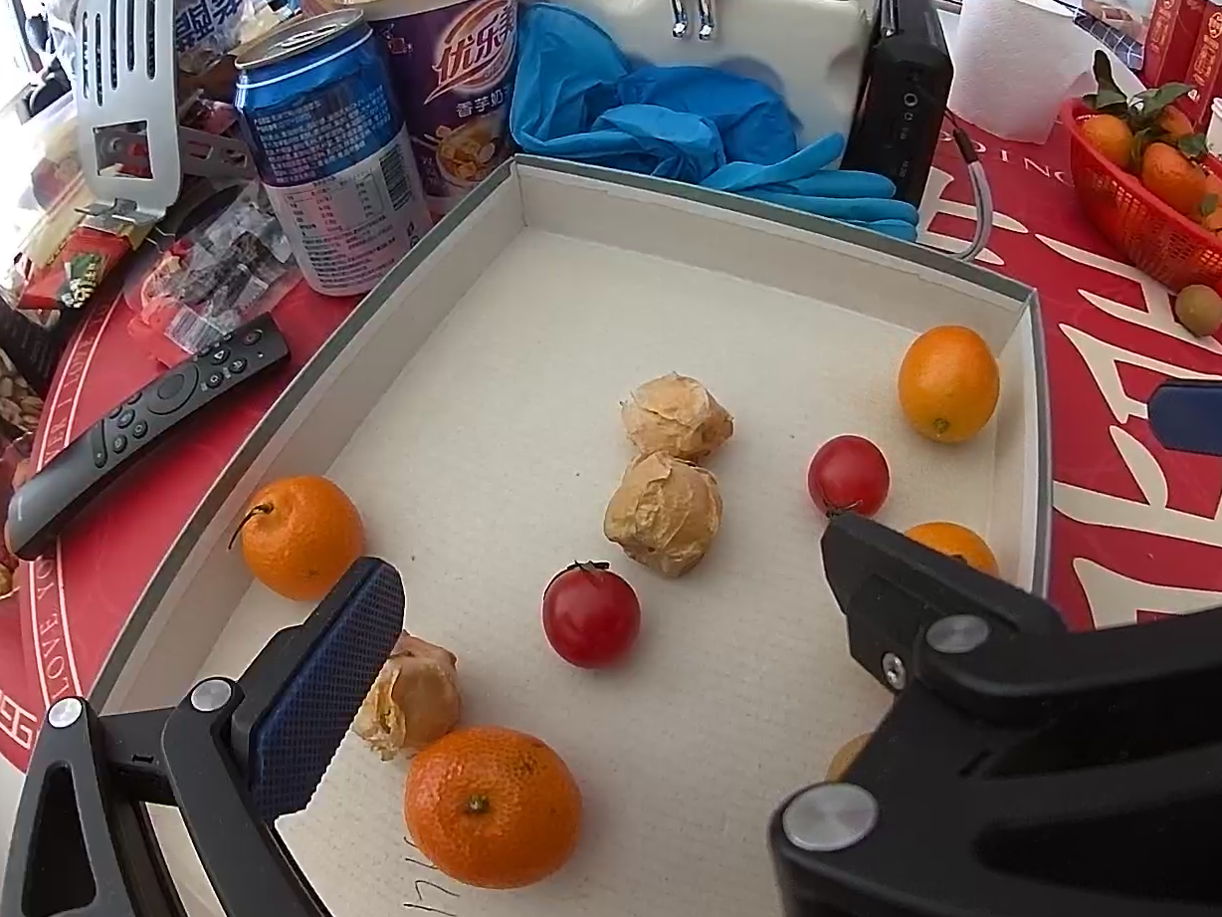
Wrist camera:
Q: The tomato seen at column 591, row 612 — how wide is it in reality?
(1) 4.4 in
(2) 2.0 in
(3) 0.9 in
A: 3
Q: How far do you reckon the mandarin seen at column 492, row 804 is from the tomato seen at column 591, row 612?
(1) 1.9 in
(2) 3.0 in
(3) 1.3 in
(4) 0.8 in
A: 1
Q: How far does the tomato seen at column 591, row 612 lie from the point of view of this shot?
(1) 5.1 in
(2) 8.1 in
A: 1
